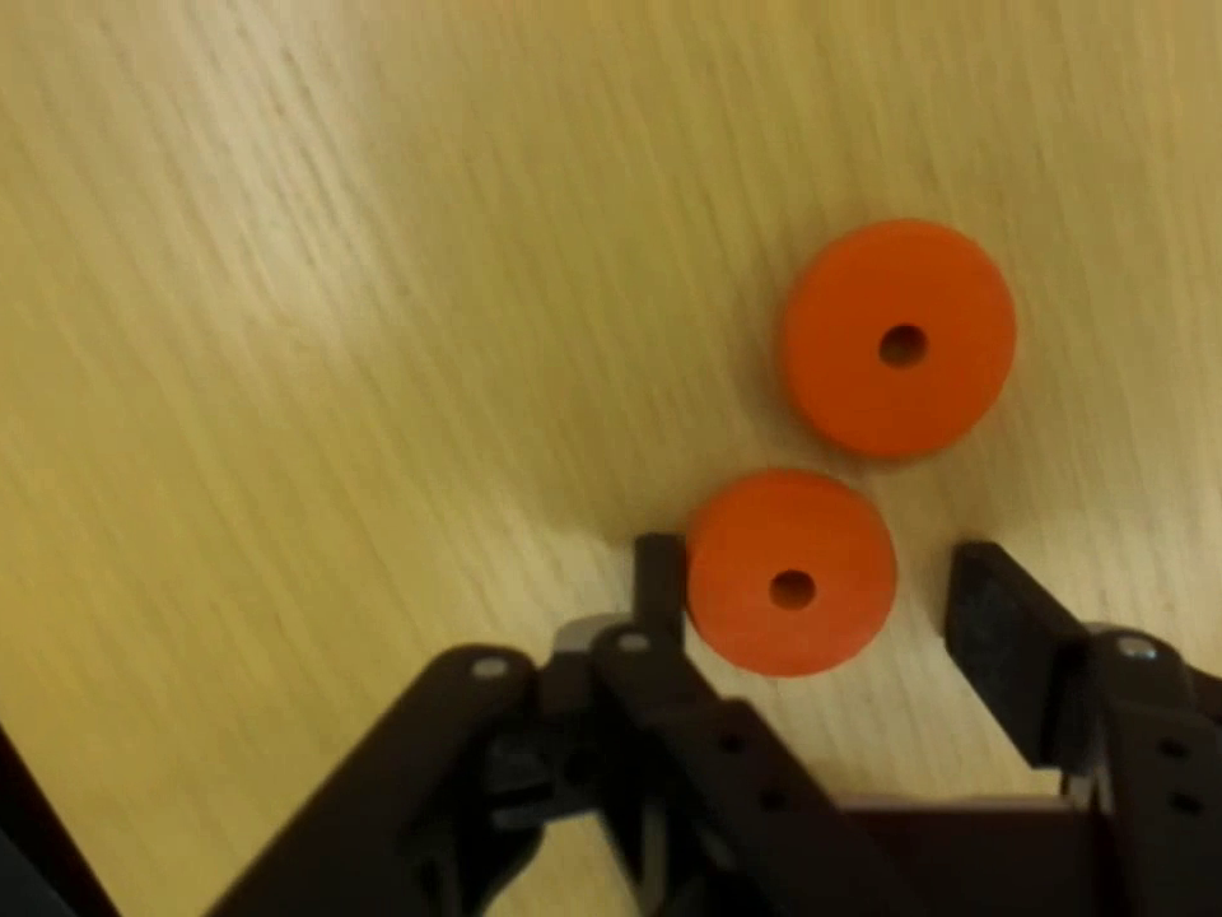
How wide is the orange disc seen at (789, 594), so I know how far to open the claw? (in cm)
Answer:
3.4
